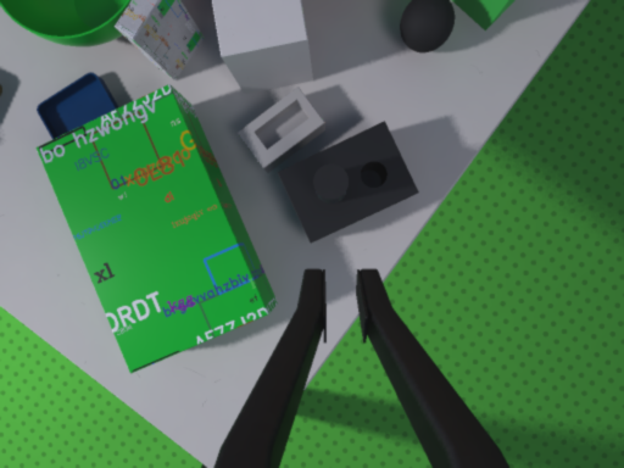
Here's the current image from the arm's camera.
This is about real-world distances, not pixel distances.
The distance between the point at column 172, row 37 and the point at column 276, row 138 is 11 cm.
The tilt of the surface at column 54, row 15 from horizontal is 42 degrees.
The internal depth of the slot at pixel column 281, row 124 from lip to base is 1 cm.
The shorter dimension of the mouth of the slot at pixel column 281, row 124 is 2 cm.
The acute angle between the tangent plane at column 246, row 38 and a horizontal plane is 0 degrees.
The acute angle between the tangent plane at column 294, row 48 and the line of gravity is 1 degree.
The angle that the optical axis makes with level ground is 87 degrees.
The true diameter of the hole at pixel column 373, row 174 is 2 cm.
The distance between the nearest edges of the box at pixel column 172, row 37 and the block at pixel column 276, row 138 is 8 cm.
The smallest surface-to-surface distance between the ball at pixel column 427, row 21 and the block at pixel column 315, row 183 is 7 cm.
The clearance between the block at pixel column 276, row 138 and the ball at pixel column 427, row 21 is 9 cm.
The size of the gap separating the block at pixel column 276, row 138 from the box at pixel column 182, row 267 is 3 cm.
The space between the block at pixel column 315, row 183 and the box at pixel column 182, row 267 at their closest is 5 cm.
